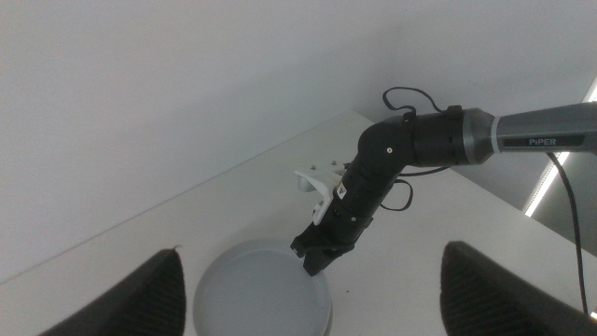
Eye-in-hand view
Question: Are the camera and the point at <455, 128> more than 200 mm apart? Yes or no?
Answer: yes

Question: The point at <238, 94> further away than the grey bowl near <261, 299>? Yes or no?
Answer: yes

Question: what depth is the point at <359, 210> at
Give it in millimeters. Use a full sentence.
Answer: The camera's distance to the point at <359, 210> comes out to 513 mm.

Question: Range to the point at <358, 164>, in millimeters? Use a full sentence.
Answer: From the viewpoint of this photo, the point at <358, 164> is 482 mm away.

